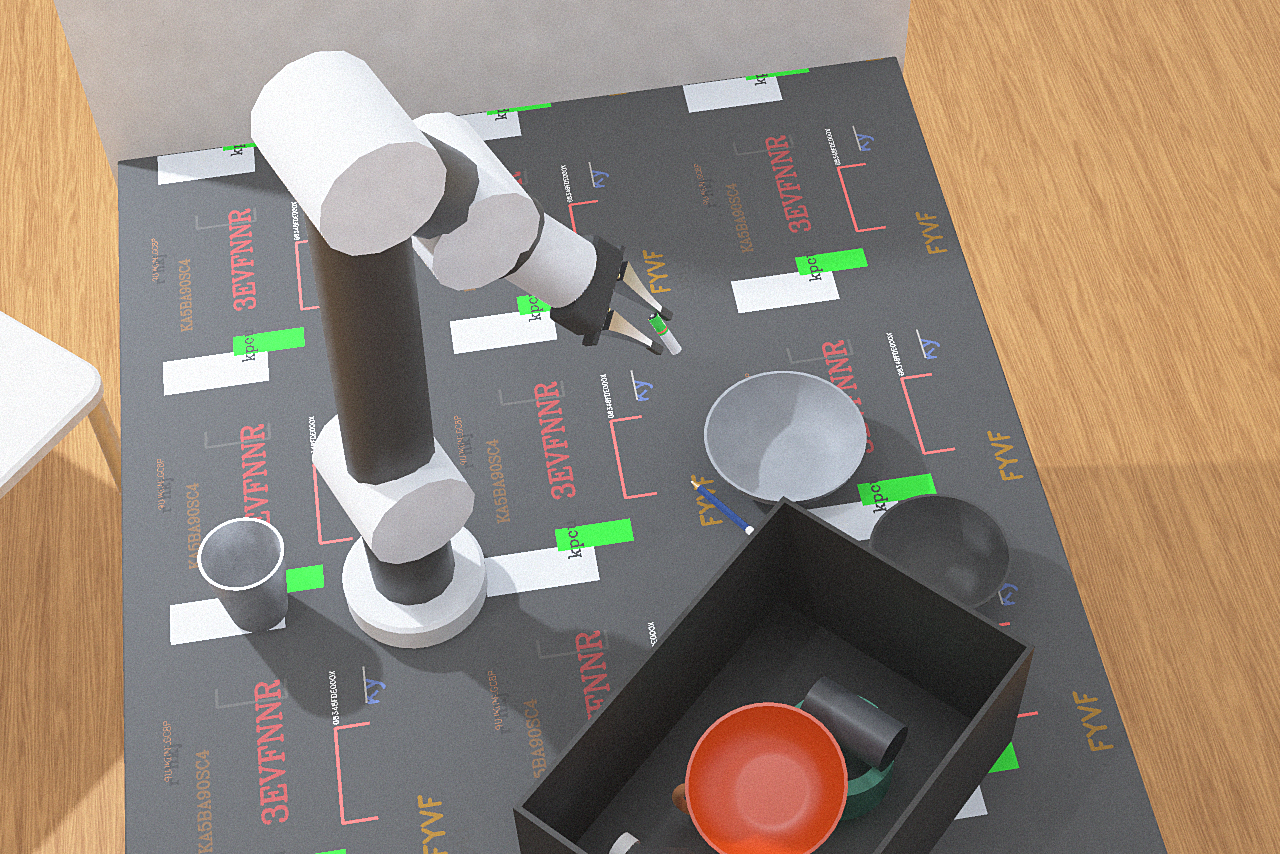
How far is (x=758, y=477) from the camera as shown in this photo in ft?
6.693

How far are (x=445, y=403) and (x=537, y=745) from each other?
16.15 inches

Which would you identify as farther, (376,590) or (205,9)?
(205,9)

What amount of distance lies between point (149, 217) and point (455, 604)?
65.2 centimetres

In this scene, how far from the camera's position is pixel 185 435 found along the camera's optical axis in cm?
209.7

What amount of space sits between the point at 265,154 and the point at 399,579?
0.515 m

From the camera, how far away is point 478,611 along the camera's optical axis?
1.954 m

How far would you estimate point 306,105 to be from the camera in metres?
1.472

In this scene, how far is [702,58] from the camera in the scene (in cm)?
235.1

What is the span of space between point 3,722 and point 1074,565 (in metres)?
1.562

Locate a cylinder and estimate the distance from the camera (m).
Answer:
(856,723), 1.770 m

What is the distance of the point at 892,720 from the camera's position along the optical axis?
1774 millimetres

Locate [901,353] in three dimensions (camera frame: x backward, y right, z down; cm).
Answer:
(-213.4, 27.3, -7.7)

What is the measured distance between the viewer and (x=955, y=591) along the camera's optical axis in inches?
76.96

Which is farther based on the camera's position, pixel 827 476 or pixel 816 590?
pixel 827 476

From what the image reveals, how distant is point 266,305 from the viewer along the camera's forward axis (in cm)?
219.8

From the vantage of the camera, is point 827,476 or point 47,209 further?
point 47,209

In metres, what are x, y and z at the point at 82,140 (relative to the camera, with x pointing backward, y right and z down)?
(-3.583, -0.979, -0.503)
